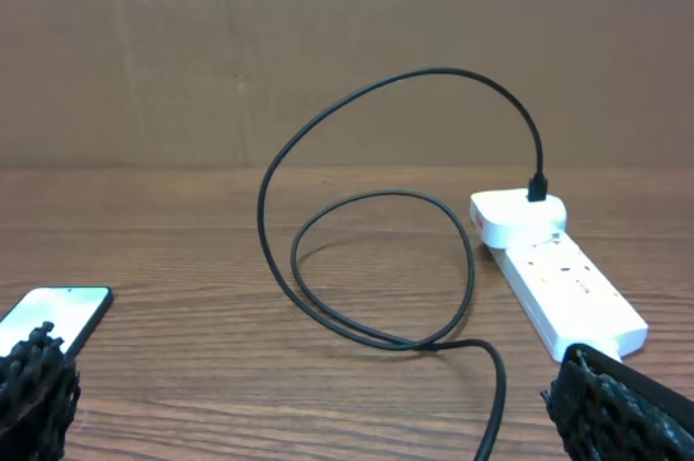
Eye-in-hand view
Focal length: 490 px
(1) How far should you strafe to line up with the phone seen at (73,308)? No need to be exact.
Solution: 20 centimetres to the left
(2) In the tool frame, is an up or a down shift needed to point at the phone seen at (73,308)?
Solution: down
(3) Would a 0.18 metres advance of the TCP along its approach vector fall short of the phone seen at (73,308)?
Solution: yep
